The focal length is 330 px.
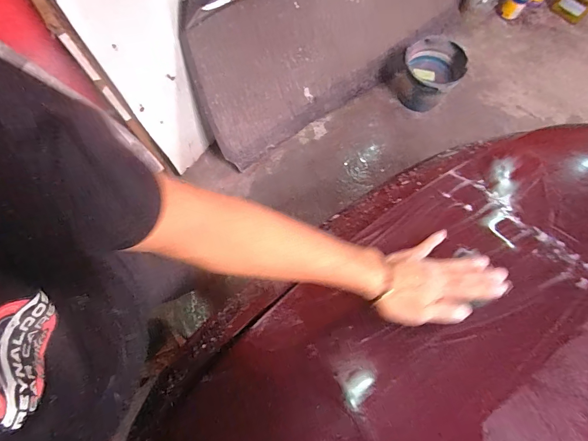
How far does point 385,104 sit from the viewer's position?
1.535 metres

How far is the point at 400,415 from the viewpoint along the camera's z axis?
1.343ft

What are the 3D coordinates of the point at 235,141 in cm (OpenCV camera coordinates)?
(-23.3, -31.5, 130.8)

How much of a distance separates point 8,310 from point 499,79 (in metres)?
1.826

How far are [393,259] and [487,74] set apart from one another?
4.871 feet

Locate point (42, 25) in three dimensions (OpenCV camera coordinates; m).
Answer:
(-0.563, -0.435, 0.733)

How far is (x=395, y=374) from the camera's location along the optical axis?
0.432 m

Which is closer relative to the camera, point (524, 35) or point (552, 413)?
point (552, 413)

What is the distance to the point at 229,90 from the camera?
1228mm

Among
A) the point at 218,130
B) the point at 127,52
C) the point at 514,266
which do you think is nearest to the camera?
the point at 514,266

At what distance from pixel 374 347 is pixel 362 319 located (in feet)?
0.137

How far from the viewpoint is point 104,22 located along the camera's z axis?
82.1 centimetres

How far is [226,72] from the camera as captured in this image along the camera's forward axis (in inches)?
46.76

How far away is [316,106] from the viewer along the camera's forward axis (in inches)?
59.47

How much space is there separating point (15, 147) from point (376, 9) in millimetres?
1532

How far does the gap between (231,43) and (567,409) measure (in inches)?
49.38

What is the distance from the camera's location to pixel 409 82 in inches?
58.14

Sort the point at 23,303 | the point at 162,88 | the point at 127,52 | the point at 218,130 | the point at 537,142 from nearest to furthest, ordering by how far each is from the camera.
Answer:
the point at 23,303 → the point at 537,142 → the point at 127,52 → the point at 162,88 → the point at 218,130

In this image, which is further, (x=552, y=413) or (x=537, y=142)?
(x=537, y=142)

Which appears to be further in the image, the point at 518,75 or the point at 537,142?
the point at 518,75

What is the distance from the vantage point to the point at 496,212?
1.706 feet

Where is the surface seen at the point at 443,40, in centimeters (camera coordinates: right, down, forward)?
(61.1, -73.4, 134.0)

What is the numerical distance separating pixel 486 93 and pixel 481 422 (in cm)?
149.0
